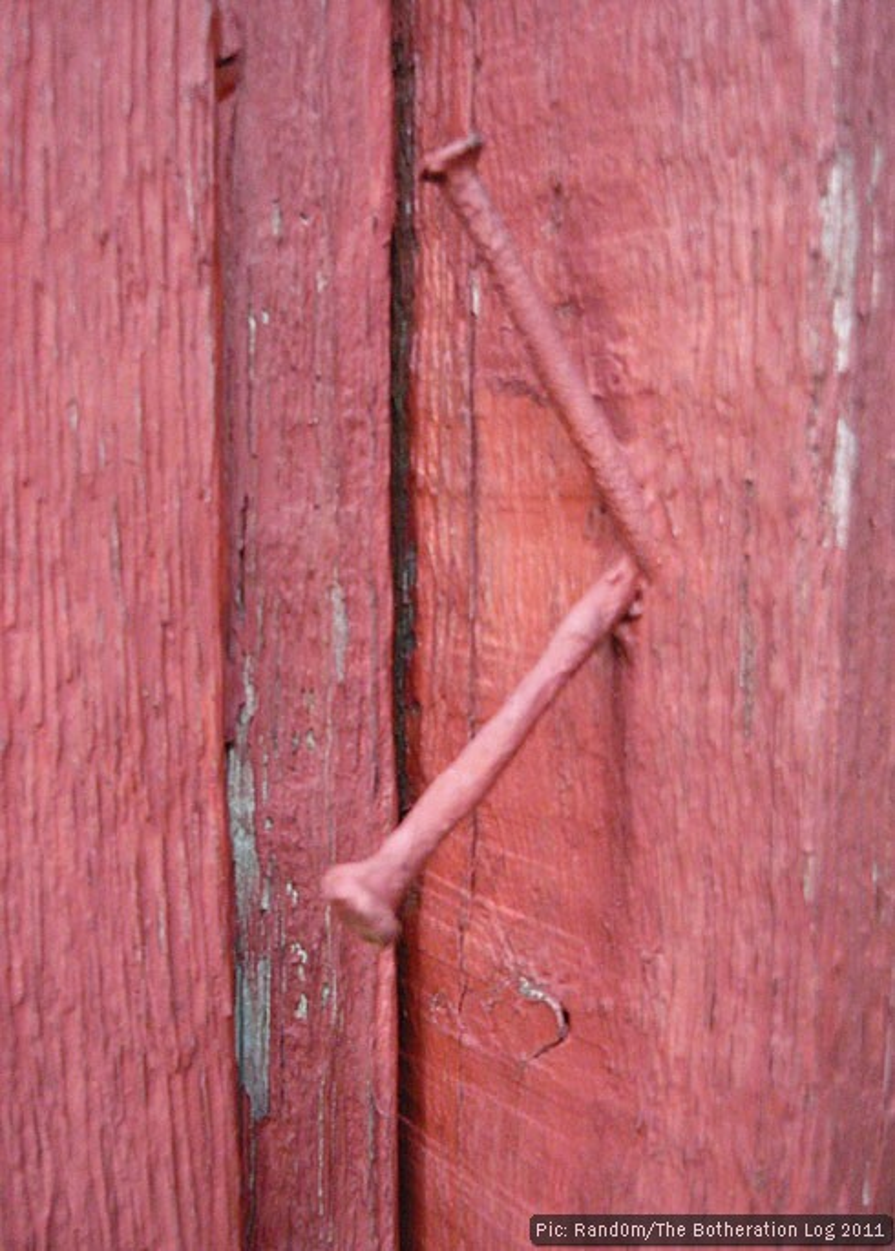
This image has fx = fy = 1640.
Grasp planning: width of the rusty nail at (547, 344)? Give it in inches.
0.2 inches.
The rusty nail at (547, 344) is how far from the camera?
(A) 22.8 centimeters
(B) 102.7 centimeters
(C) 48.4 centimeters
A
